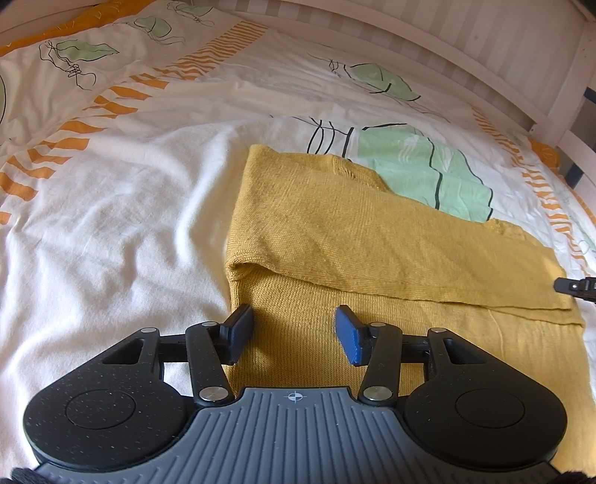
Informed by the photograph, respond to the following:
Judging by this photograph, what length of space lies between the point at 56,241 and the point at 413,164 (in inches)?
15.04

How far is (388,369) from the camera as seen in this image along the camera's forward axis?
0.234ft

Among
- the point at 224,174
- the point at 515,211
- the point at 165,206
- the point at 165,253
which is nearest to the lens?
the point at 165,253

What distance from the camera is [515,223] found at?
0.31 meters

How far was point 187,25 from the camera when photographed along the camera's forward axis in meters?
0.54

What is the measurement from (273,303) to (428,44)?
1.13m

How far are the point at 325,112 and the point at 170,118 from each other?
0.20 metres

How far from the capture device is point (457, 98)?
0.77 metres

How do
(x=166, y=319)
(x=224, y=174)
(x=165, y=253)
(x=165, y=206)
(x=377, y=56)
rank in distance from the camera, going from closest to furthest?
(x=166, y=319), (x=165, y=253), (x=165, y=206), (x=224, y=174), (x=377, y=56)

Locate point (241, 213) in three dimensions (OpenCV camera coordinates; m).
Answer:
(-0.036, -0.024, 0.184)

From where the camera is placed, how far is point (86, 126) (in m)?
0.22

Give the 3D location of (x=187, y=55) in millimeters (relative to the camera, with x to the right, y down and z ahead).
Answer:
(-232, -423, 463)

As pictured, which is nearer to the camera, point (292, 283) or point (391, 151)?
point (292, 283)

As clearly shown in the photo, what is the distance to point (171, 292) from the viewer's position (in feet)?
0.46

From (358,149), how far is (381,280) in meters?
0.20

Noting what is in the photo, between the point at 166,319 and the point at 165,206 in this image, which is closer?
the point at 166,319

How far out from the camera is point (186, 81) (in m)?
0.32

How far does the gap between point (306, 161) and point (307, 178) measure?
38 mm

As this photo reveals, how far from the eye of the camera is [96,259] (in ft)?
0.44

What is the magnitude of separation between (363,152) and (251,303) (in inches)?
9.74

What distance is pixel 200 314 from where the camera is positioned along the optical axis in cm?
13.7

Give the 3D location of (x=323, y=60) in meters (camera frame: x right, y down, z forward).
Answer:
(0.079, -0.520, 0.634)

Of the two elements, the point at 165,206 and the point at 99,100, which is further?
the point at 99,100
